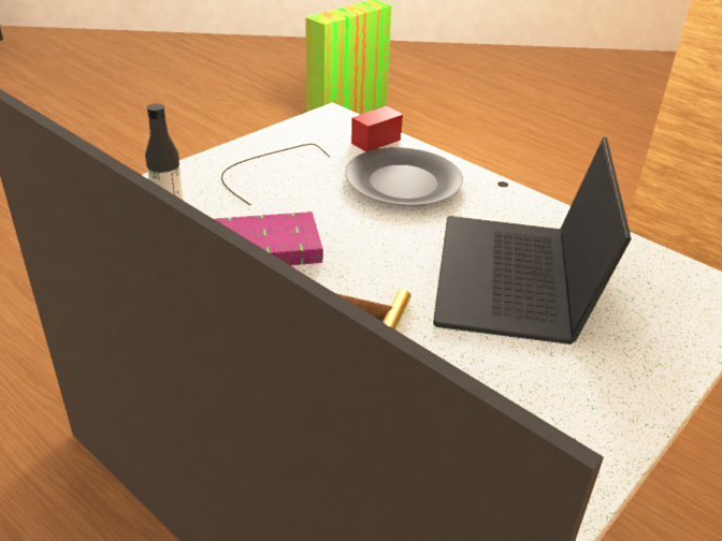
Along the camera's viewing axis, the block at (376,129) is 1.7 metres out.
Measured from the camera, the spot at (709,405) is 1.9 metres away.
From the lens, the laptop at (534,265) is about 1.4 metres away.
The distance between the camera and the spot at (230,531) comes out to 1.4 metres.
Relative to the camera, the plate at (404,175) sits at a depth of 1.7 metres.
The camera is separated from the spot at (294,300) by 0.9 metres.
